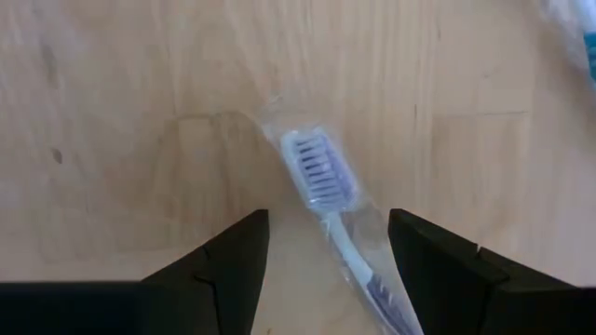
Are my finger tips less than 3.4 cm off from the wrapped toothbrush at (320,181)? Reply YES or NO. YES
